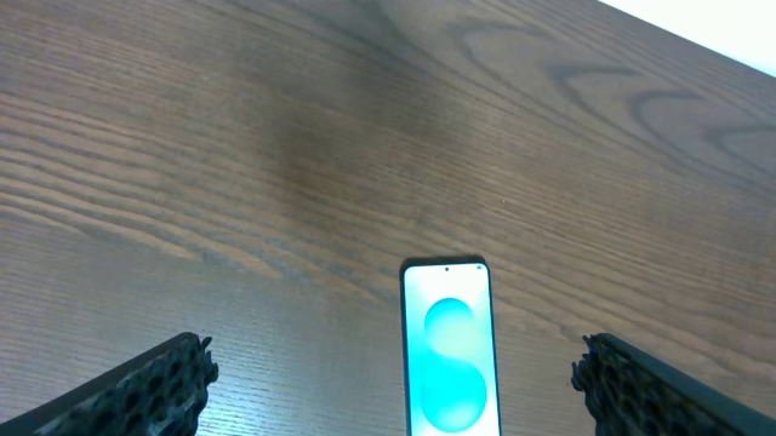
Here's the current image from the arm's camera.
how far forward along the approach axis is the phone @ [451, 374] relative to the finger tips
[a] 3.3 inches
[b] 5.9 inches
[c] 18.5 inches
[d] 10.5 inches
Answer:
[b] 5.9 inches
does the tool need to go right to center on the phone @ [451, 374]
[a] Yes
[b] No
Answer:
[a] Yes
